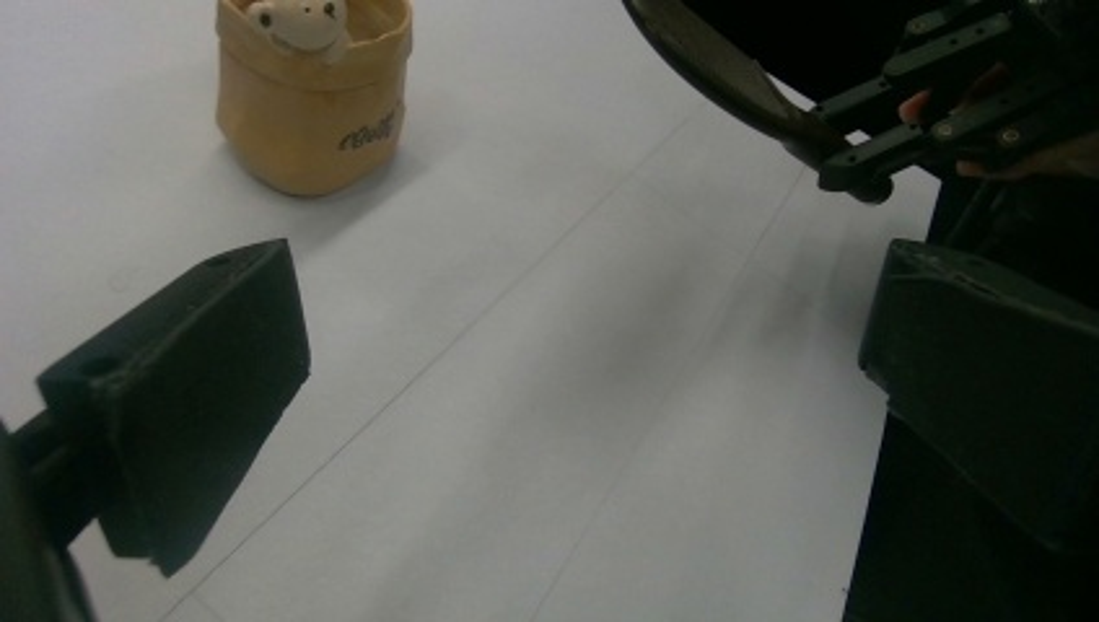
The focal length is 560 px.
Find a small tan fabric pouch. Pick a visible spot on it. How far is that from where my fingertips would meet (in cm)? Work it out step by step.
Where the fingertips would meet: pixel (574, 286), depth ≈ 10.8 cm
Small tan fabric pouch: pixel (312, 117), depth ≈ 23.4 cm
Ahead = object depth − fingertip depth = 23.4 − 10.8 = 12.6 cm
Right of the fingertips ≈ -10.4 cm
Down from the fingertips ≈ -7.6 cm
Straight-line distance = √(ahead² + right² + down²) = √(12.6² + (-10.4)² + (-7.6)²) = 18.0 cm
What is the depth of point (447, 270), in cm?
27.2
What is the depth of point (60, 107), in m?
0.26
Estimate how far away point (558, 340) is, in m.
0.27
